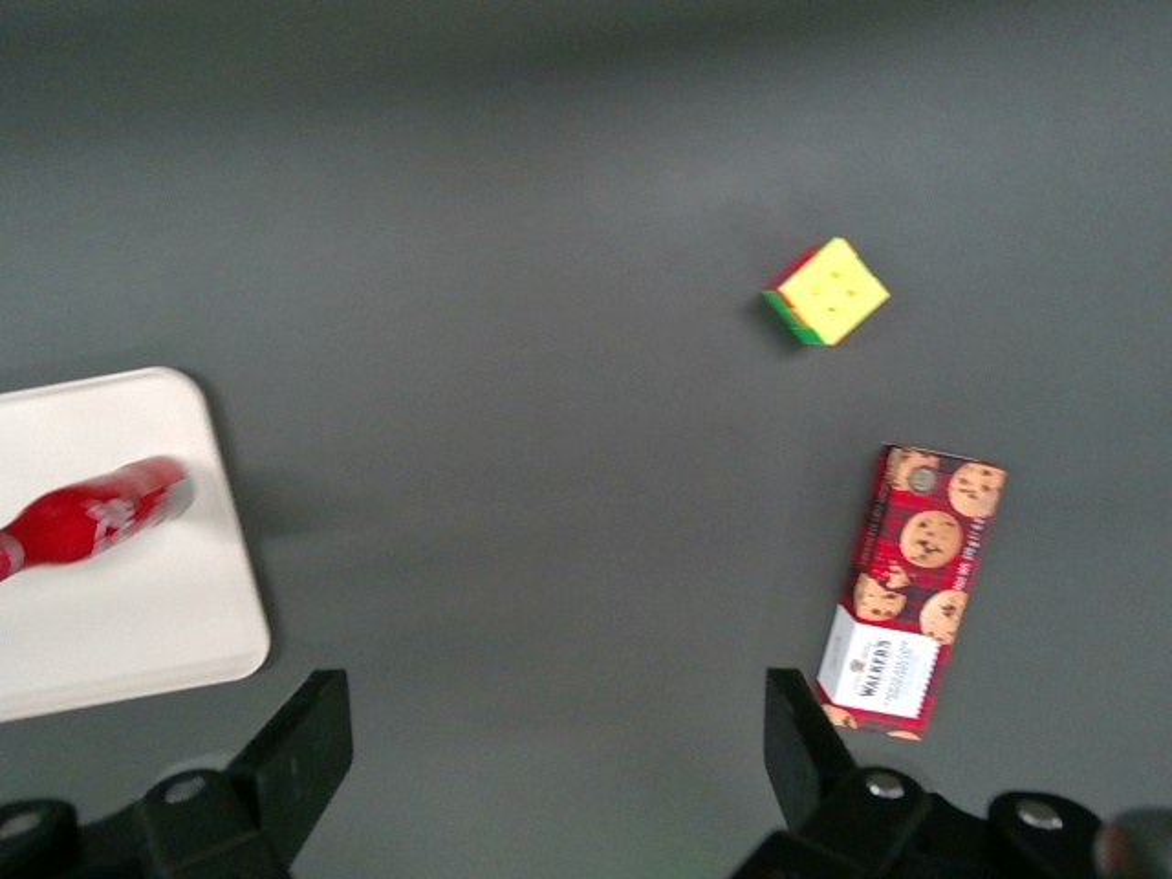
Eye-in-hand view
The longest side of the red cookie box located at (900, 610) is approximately 23.9 cm.
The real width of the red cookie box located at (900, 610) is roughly 9.1 cm.
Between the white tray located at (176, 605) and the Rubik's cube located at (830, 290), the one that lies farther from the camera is the white tray.
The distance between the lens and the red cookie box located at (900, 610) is 57.2 cm.
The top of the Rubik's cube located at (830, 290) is 5.6 cm above the work surface.
